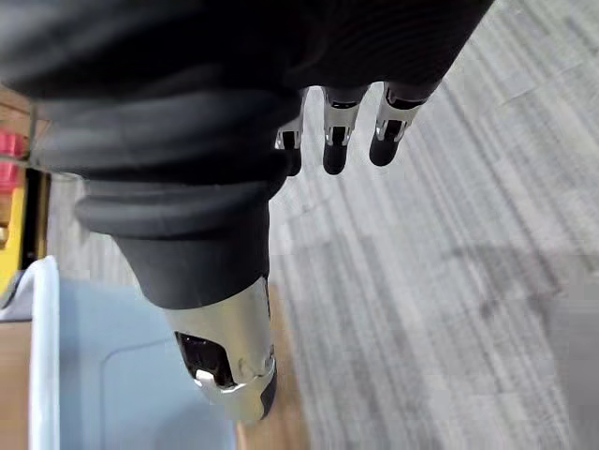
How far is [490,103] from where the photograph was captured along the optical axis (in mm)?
532

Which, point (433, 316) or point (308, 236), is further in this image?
point (308, 236)

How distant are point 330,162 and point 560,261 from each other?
473 mm

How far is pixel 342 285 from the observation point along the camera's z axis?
2.182ft

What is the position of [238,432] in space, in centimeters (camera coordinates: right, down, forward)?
(-9.7, 35.3, 50.4)

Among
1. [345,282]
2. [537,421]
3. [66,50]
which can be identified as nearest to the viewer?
[66,50]

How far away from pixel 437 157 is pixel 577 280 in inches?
11.96

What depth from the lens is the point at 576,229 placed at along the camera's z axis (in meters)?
0.44

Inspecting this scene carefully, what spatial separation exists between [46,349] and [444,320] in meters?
0.60

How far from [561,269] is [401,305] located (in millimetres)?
256

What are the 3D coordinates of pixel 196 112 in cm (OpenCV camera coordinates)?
(-1.5, -1.9, 4.5)

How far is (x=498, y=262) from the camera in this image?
491mm

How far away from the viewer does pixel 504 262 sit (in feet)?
1.60

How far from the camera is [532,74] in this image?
50.0cm

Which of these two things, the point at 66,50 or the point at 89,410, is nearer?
the point at 66,50

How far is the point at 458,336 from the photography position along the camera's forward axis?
1.675 ft

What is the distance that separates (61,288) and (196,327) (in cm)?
42.0

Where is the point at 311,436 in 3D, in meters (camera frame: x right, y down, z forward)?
(0.042, 0.455, 0.639)

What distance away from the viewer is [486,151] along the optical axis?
0.53 m

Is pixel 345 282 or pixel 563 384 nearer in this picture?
pixel 563 384

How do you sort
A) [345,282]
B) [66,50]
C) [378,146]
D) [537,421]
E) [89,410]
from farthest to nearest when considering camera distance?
[345,282], [537,421], [89,410], [378,146], [66,50]

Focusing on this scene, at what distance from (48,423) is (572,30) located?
0.95 m

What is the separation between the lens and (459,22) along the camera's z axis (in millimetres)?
62
